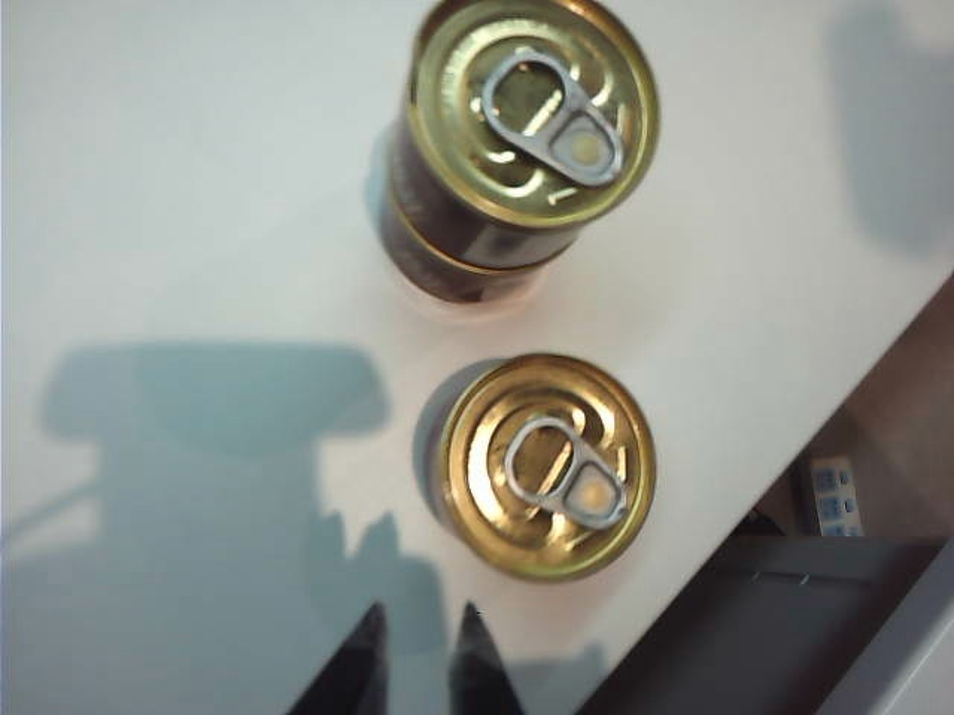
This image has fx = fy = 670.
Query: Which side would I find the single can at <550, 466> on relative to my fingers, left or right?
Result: right
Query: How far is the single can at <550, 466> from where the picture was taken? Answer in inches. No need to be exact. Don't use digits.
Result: six inches
